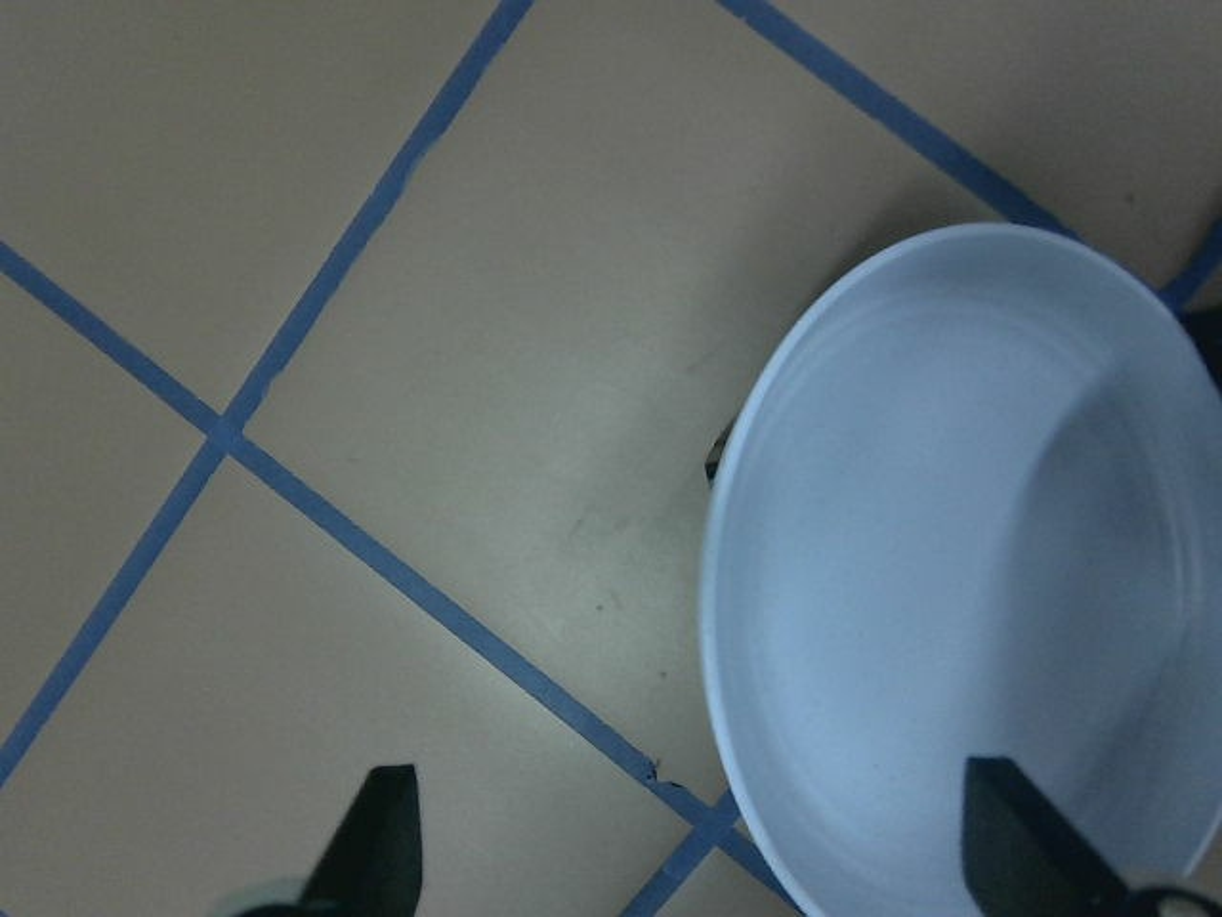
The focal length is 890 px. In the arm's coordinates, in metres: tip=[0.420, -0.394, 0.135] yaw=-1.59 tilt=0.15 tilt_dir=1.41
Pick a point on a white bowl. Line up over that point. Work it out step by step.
White bowl: at (965, 535)
Where the gripper would land: (720, 582)
Error right in the picture ≈ 0.081 m
Error up in the picture ≈ 0.020 m
Picture right, in the arm's axes = (cos(yaw), sin(yaw)) = (cos(-1.59), sin(-1.59)) = (-0.019, -1.000)
Picture up, in the arm's axes = (-sin(yaw), cos(yaw)) = (1.000, -0.019)
Move = error right * picture right + error up * picture up = 0.081 * (-0.019, -1.000) + 0.020 * (1.000, -0.019) = (0.018, -0.081) m
Goal = tip + move = (0.420, -0.394) + (0.018, -0.081) = (0.438, -0.475) m
Distance to move = sqrt(0.018^2 + (-0.081)^2) = 0.083 m
Lined up before the move (within 0.02 m)? 0.083 >= 0.02, so no
